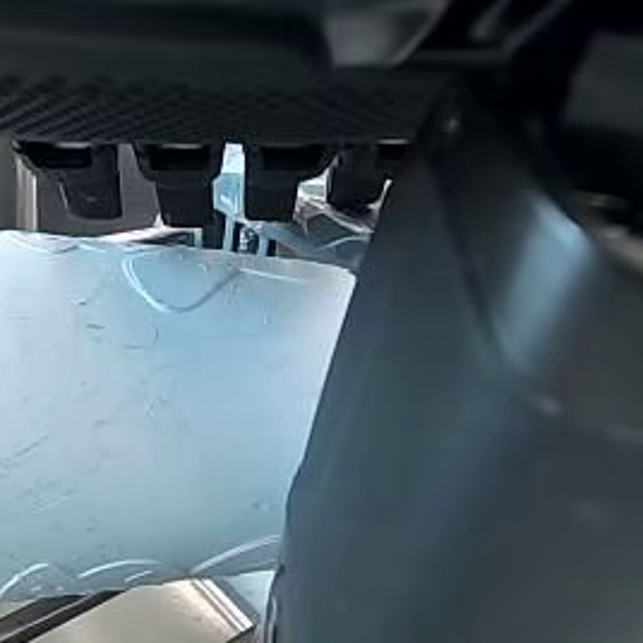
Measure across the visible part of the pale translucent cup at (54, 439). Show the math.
Real size ≈ 4.9 cm
Opposite edges: (41, 595), (72, 239)
Apparent size = sqrt((72 - 41)^2 + (595 - 239)^2) = 357 px
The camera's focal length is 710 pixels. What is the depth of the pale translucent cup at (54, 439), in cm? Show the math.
Depth = focal length * real size / apparent size = 710 * 4.9 / 357 = 9.7 cm
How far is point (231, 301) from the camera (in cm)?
10.3
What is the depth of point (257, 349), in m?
0.10
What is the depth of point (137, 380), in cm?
9.4
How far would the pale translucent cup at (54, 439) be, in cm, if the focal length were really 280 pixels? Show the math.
Depth = focal length * real size / apparent size = 280 * 4.9 / 357 = 3.8 cm
